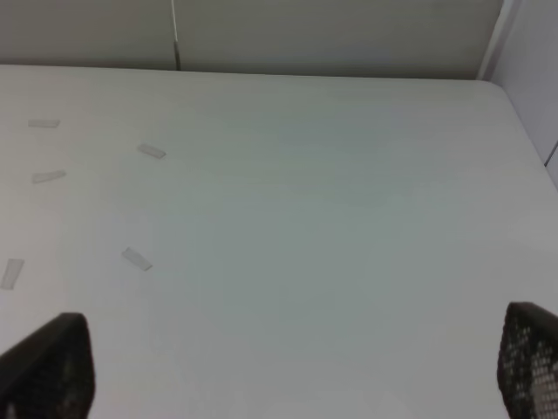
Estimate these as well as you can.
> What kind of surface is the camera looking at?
A smooth, whitish tabletop-like surface
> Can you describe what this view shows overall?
A mostly bare, pale surface stretches out in front of the camera, with a few small greyish strips scattered on its left side. Paler grey panels stand along the back and right edges. Two dark, textured gripper fingers poke in at the lower corners.
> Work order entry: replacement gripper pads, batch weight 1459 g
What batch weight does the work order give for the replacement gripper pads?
The work order gives a batch weight of 1459 g.
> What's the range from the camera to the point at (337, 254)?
approx. 48.8 centimetres
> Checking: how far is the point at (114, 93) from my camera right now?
approx. 64.1 centimetres
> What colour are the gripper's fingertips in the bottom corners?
Black or very dark grey
